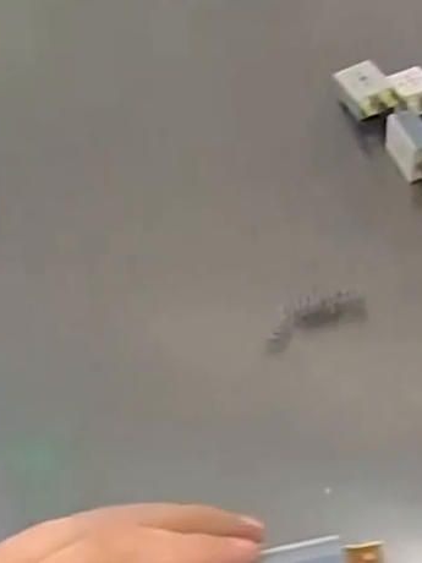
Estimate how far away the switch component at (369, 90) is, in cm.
50.6
